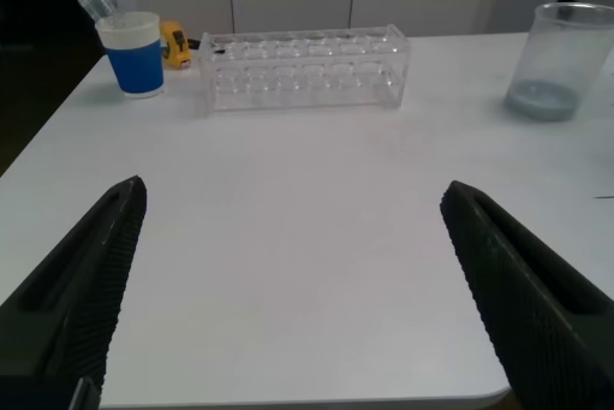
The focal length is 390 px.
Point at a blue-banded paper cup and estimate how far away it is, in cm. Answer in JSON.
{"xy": [129, 30], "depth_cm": 45.6}
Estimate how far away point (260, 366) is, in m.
0.23
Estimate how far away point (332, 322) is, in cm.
24.7
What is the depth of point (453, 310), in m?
0.25
